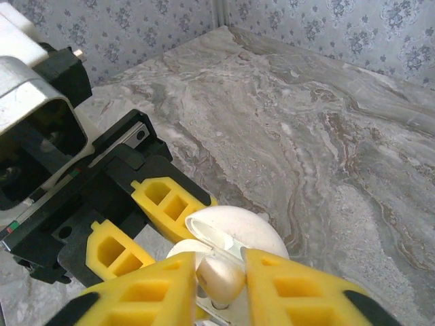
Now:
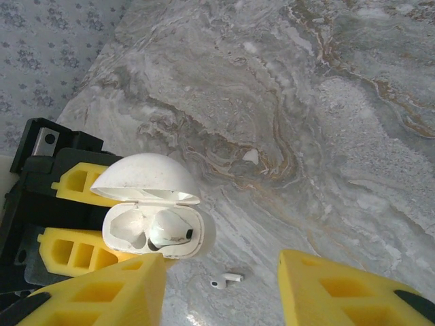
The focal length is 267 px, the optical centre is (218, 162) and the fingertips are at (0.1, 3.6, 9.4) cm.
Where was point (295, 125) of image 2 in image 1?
[308, 209]
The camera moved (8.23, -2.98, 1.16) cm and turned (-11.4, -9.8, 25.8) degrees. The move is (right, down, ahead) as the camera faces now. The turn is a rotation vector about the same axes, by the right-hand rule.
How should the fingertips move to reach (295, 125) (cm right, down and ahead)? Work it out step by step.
Same point in image 1: (308, 209)
Lens distortion: small
With the camera's turn undone = (308, 209) rotated by (11.4, 9.8, -25.8) degrees = (362, 101)
Shift in x = 362 - 295 = 67 px
Pixels from centre = 362 - 218 = 144 px
Depth = (focal length * move right - pixels from centre * move ahead) / shift = (267 * 8.23 - 144 * 1.16) / 67 = (2197.41 - 167.04) / 67 = 2030.37 / 67 = 30.3 cm
Right of the camera = (x - centre x) * depth / focal length = (295 - 218) * 30.3 / 267 = 8.7 cm
Down from the camera = (y - centre y) * depth / focal length = (125 - 162) * 30.3 / 267 = -4.2 cm
From the fingertips = (right, down, depth) - fingertips = (8.7, -4.2, 30.3) - (0.1, 3.6, 9.4) = (8.6, -7.8, 20.9) cm
Is that point where the fingertips would close? no
